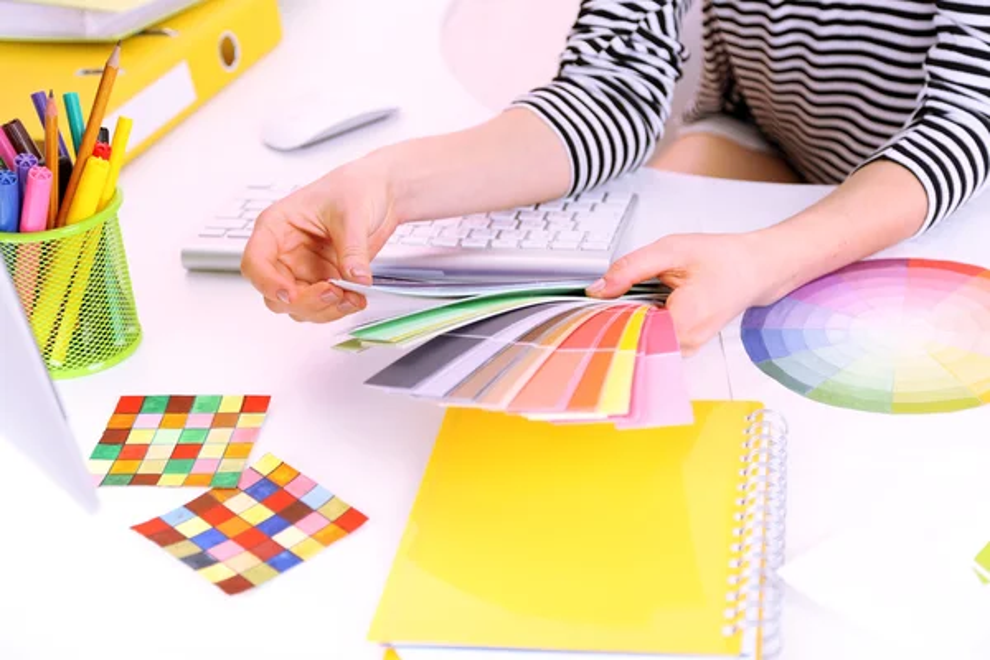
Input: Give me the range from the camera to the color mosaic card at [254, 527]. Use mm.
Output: 827
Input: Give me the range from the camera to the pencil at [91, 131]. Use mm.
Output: 921
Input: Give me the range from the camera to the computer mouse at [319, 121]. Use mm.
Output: 1171
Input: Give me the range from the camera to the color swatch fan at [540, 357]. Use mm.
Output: 827
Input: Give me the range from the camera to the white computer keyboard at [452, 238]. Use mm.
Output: 1025
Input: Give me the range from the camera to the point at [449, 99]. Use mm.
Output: 1244
